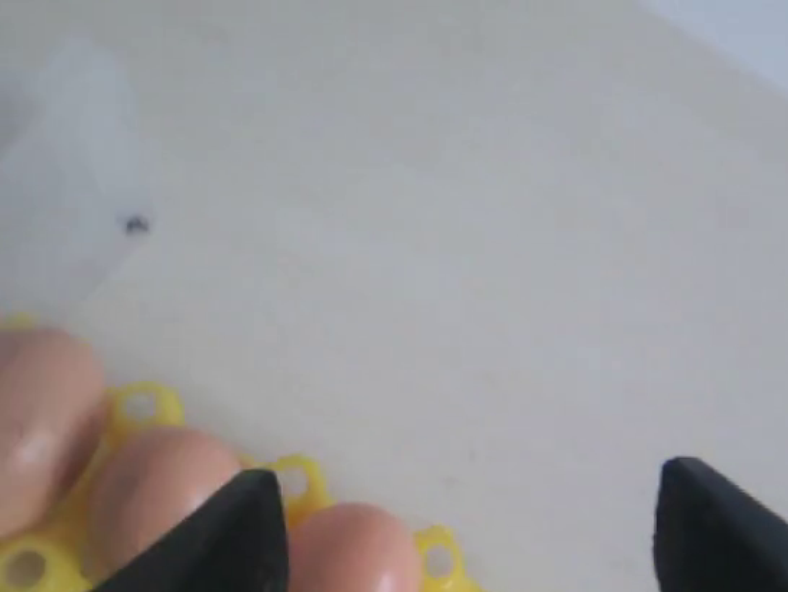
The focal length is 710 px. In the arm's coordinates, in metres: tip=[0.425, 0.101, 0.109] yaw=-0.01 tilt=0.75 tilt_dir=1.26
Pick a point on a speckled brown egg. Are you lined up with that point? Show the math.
Speckled brown egg: pixel (168, 469)
Where the gripper would land if lowered straight down: (387, 539)
Error right in the picture ≈ -0.054 m
Error up in the picture ≈ 0.015 m
Picture right, in the arm's axes = (cos(yaw), sin(yaw)) = (cos(-0.01), sin(-0.01)) = (1.000, -0.010)
Picture up, in the arm's axes = (-sin(yaw), cos(yaw)) = (0.010, 1.000)
Move = error right × picture right + error up × picture up = -0.054 × (1.000, -0.010) + 0.015 × (0.010, 1.000) = (-0.054, 0.016) m
Goal = tip + move = (0.425, 0.101) + (-0.054, 0.016) = (0.371, 0.117) m
Distance to move = √((-0.054)² + 0.016²) = 0.056 m
Lined up (within 0.02 m)? 0.056 ≥ 0.02, so no
